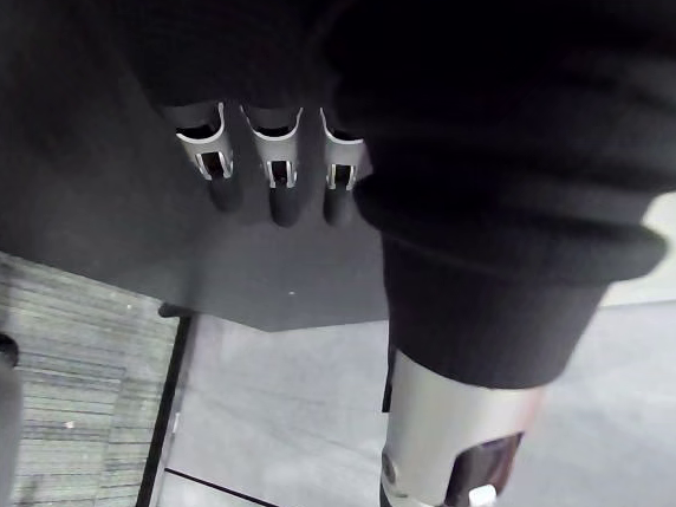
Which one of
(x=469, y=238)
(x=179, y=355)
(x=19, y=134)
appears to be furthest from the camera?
(x=179, y=355)

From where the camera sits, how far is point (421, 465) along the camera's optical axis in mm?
87

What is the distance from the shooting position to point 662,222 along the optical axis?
0.778 feet

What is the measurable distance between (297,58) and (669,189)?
69 mm

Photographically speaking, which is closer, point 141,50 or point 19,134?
point 141,50

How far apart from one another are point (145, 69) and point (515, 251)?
7.9 centimetres

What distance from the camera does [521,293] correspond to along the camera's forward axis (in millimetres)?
60

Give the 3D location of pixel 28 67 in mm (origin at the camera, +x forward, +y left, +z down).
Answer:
(153, 124, -75)

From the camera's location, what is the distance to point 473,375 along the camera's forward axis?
7.0 cm

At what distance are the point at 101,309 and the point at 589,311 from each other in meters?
0.820

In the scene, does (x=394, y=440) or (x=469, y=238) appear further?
(x=394, y=440)

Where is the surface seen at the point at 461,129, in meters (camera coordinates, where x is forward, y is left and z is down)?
(0.053, -0.018, -0.018)

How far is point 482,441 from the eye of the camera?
3.09 inches

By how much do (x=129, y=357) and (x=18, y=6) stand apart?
2.463 ft

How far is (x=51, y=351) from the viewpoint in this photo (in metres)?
0.634

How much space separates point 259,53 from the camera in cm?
7.0

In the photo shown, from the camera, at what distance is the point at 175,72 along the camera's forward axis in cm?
7.7

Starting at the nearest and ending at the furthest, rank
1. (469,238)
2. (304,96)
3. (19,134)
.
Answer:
1. (469,238)
2. (304,96)
3. (19,134)

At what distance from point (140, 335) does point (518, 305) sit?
0.842 meters

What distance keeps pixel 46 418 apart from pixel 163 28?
0.800 m

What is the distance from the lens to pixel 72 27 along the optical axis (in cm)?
13.2

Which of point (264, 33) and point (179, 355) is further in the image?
point (179, 355)

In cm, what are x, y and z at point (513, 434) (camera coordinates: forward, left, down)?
(8.2, -4.2, 4.3)
